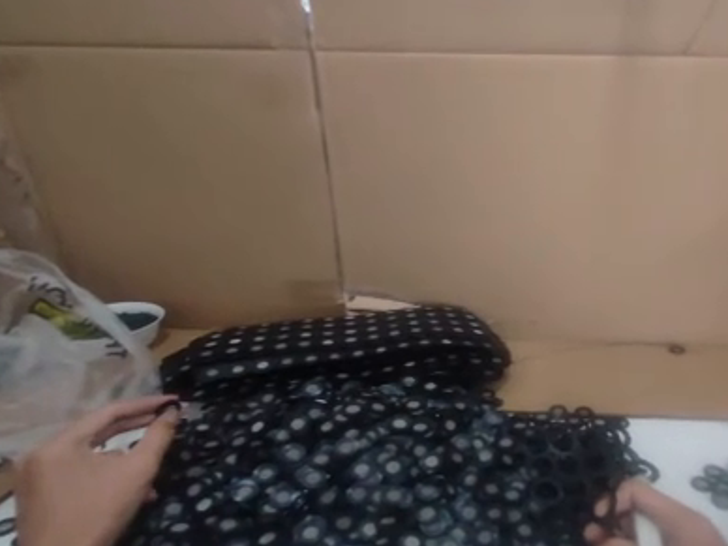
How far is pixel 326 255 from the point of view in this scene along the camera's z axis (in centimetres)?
76.0

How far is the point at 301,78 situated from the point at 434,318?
0.370 metres

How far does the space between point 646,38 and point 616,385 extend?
0.483 metres

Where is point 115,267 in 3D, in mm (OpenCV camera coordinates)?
(-303, -12, 883)

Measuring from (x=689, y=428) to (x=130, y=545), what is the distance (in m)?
0.478

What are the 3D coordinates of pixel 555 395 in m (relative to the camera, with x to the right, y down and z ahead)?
(0.206, 0.175, 0.612)

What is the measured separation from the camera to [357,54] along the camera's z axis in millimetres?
608

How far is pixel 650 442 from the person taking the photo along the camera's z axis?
0.526 metres

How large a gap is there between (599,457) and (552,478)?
4.7 cm

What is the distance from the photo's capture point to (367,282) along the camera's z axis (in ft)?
2.521

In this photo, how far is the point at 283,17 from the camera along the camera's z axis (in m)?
0.608

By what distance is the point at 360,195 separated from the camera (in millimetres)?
701

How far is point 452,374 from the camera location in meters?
0.636

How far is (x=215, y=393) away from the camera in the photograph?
64.6 cm

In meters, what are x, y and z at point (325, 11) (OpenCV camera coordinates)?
(-0.032, -0.338, 0.593)

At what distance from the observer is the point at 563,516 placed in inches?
17.34
